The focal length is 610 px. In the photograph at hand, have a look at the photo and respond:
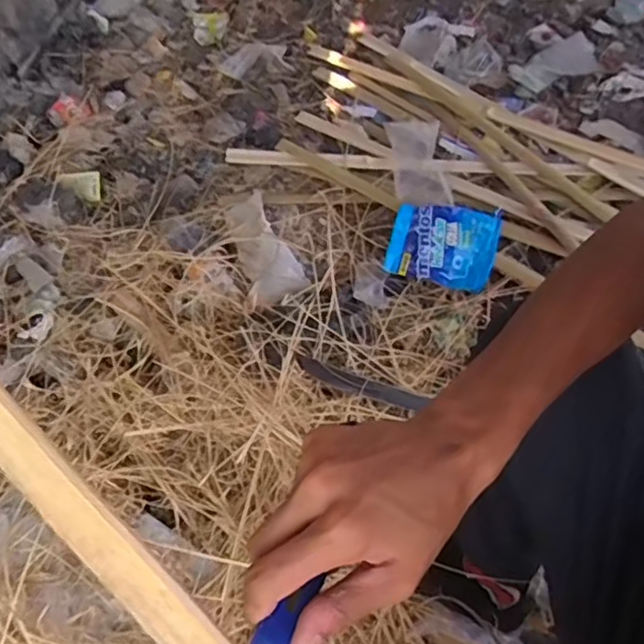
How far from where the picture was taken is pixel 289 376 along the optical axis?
2.967 feet

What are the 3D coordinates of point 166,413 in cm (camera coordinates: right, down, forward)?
(-21.4, 12.8, 83.9)

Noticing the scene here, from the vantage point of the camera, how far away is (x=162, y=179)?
1.301 metres

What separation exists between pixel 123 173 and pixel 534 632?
3.755 ft

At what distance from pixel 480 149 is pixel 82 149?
0.842 metres

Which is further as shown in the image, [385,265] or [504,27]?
[504,27]

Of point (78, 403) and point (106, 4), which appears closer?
point (78, 403)

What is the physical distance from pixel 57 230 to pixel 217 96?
0.484m

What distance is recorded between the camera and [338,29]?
1482mm

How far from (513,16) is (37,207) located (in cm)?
112.7

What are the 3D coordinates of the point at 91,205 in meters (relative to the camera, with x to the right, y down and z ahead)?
(-0.468, -0.234, 1.265)

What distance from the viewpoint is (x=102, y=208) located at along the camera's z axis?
1.254 metres

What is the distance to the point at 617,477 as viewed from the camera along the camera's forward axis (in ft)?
1.534

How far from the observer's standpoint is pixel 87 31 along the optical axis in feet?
4.965

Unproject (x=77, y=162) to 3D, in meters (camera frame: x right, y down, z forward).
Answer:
(-0.514, -0.334, 1.320)

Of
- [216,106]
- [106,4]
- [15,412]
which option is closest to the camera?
[15,412]

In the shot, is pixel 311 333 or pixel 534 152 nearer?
pixel 311 333

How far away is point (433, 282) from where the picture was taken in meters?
1.090

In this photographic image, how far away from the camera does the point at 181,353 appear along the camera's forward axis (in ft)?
3.167

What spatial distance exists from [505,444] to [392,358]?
660mm

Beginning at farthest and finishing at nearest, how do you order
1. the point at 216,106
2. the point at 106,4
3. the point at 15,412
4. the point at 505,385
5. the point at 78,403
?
the point at 106,4, the point at 216,106, the point at 78,403, the point at 505,385, the point at 15,412

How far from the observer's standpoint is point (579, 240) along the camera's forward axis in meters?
1.082

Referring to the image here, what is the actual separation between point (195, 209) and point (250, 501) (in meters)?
0.636
